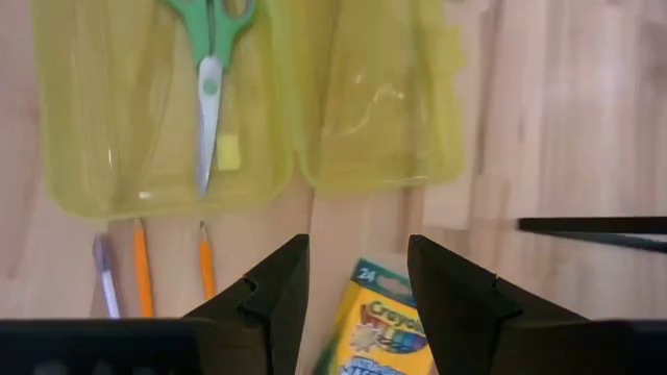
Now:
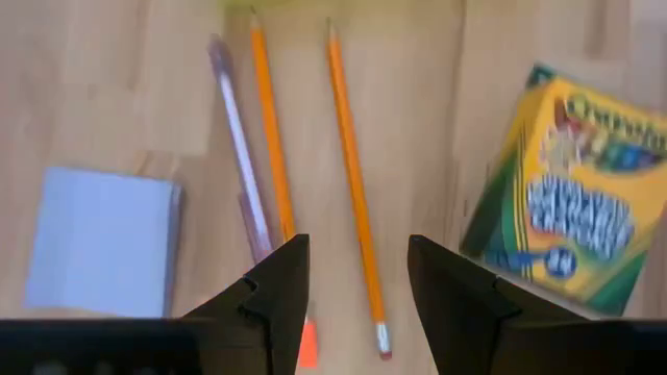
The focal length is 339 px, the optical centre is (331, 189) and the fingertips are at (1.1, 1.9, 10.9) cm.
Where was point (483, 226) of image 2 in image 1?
out of view
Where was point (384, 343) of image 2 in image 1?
out of view
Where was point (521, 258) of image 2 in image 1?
out of view
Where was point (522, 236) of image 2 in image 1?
out of view
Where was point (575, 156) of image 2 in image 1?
[374, 342]
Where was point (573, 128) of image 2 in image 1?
[373, 323]
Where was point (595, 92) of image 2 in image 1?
[388, 298]
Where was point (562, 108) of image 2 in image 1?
[366, 310]
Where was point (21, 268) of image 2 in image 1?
out of view
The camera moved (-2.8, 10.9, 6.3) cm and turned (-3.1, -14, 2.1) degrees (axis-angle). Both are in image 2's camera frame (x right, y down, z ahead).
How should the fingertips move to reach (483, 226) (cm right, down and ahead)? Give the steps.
Same point in image 1: out of view, so can't triangulate
Depth by eye ≈ 17.1 cm
Right of the camera = (x − centre x) × depth ÷ focal length = (483 − 331) × 17.1 ÷ 339 = 7.7 cm
Down from the camera = (y − centre y) × depth ÷ focal length = (226 − 189) × 17.1 ÷ 339 = 1.9 cm
From the fingertips = (right, down, depth) − fingertips = (7.7, 1.9, 17.1) − (1.1, 1.9, 10.9) = (6.6, 0.0, 6.2) cm
Between the fingers? no
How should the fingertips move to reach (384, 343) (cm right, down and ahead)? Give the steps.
Same point in image 1: out of view, so can't triangulate
Depth by eye ≈ 17.8 cm
Right of the camera = (x − centre x) × depth ÷ focal length = (384 − 331) × 17.8 ÷ 339 = 2.8 cm
Down from the camera = (y − centre y) × depth ÷ focal length = (343 − 189) × 17.8 ÷ 339 = 8.1 cm
From the fingertips = (right, down, depth) − fingertips = (2.8, 8.1, 17.8) − (1.1, 1.9, 10.9) = (1.7, 6.2, 6.9) cm
Between the fingers? no
